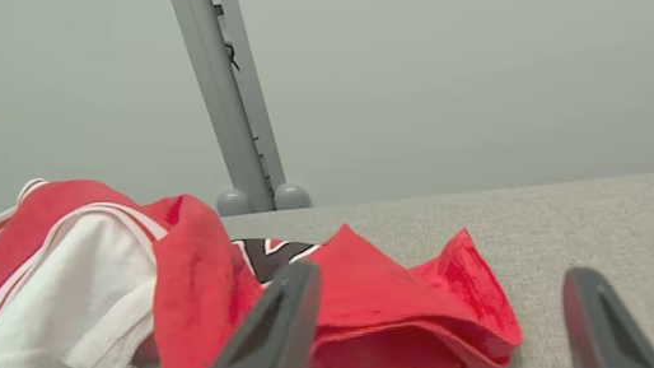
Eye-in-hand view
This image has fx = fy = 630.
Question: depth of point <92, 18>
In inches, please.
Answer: I'd say 27.7 in.

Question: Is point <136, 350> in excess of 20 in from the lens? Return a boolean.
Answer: False

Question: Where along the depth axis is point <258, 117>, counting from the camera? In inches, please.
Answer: The camera is 28.6 in from point <258, 117>.

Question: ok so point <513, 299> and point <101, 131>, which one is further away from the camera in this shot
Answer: That would be point <101, 131>.

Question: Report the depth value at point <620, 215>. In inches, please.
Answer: Its depth is about 13.2 in.

